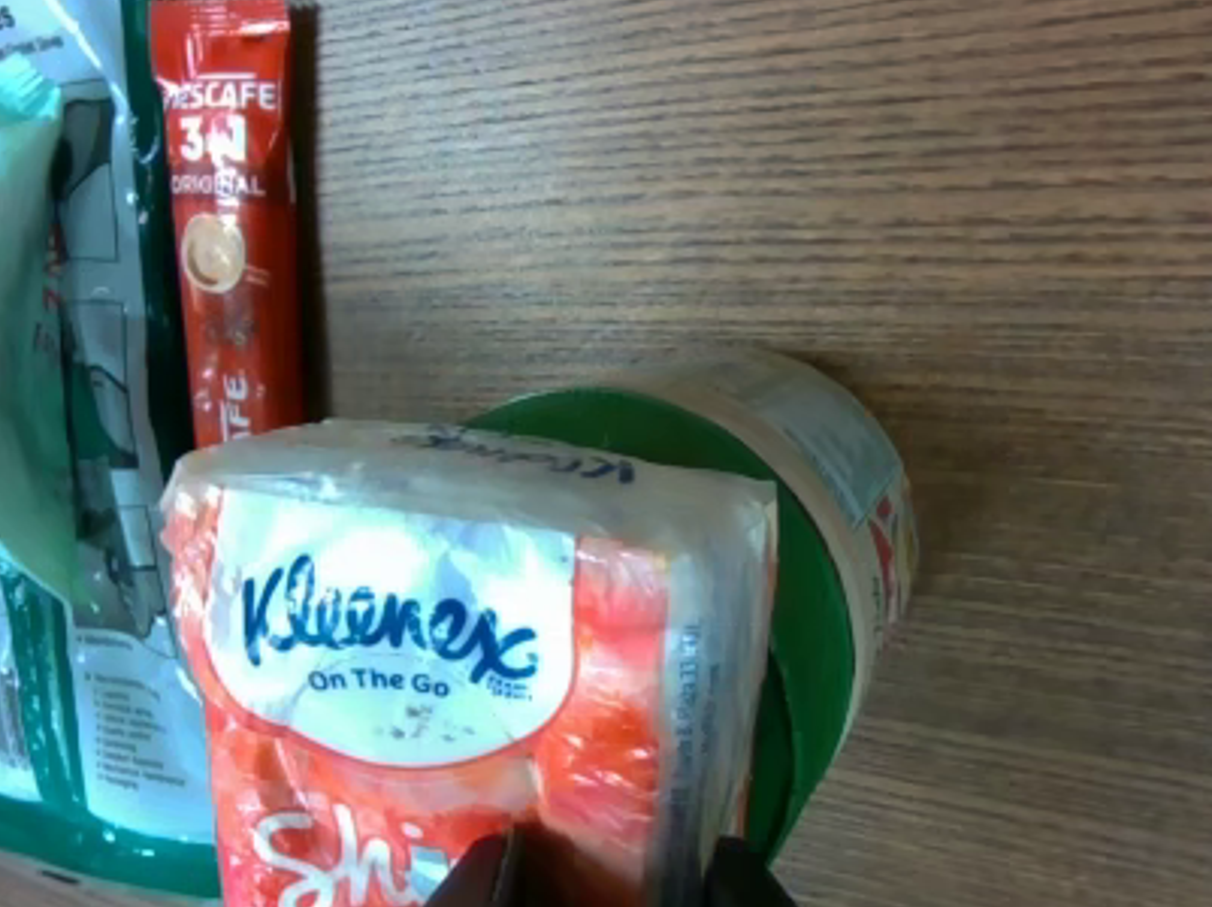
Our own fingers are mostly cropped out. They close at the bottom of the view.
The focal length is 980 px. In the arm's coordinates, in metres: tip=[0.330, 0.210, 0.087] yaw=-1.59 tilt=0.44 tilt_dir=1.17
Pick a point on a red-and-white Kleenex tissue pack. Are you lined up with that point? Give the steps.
Red-and-white Kleenex tissue pack: pixel (448, 663)
Where the gripper would land: (610, 883)
Error right in the picture: about -0.010 m
Error up in the picture: about 0.025 m
Picture right, in the arm's axes = (cos(yaw), sin(yaw)) = (cos(-1.59), sin(-1.59)) = (-0.019, -1.000)
Picture up, in the arm's axes = (-sin(yaw), cos(yaw)) = (1.000, -0.019)
Move = error right * picture right + error up * picture up = -0.010 * (-0.019, -1.000) + 0.025 * (1.000, -0.019) = (0.025, 0.010) m
Target = tip + move = (0.330, 0.210) + (0.025, 0.010) = (0.355, 0.220) m
Length of the move = sqrt(0.025^2 + 0.010^2) = 0.027 m
Lined up (within 0.02 m)? 0.027 >= 0.02, so no
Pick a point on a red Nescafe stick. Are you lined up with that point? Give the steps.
Red Nescafe stick: pixel (231, 240)
Where the gripper would land: (610, 883)
Error right in the picture: about -0.127 m
Error up in the picture: about 0.062 m
Picture right, in the arm's axes = (cos(yaw), sin(yaw)) = (cos(-1.59), sin(-1.59)) = (-0.019, -1.000)
Picture up, in the arm's axes = (-sin(yaw), cos(yaw)) = (1.000, -0.019)
Move = error right * picture right + error up * picture up = -0.127 * (-0.019, -1.000) + 0.062 * (1.000, -0.019) = (0.064, 0.126) m
Target = tip + move = (0.330, 0.210) + (0.064, 0.126) = (0.394, 0.336) m
Length of the move = sqrt(0.064^2 + 0.126^2) = 0.141 m
Lined up (within 0.02 m)? 0.141 >= 0.02, so no
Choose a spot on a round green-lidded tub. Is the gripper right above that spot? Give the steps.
Round green-lidded tub: pixel (832, 542)
Where the gripper would land: (610, 883)
Error right in the picture: about 0.012 m
Error up in the picture: about 0.025 m
Picture right, in the arm's axes = (cos(yaw), sin(yaw)) = (cos(-1.59), sin(-1.59)) = (-0.019, -1.000)
Picture up, in the arm's axes = (-sin(yaw), cos(yaw)) = (1.000, -0.019)
Move = error right * picture right + error up * picture up = 0.012 * (-0.019, -1.000) + 0.025 * (1.000, -0.019) = (0.025, -0.012) m
Target = tip + move = (0.330, 0.210) + (0.025, -0.012) = (0.355, 0.198) m
Length of the move = sqrt(0.025^2 + (-0.012)^2) = 0.028 m
Lined up (within 0.02 m)? 0.028 >= 0.02, so no
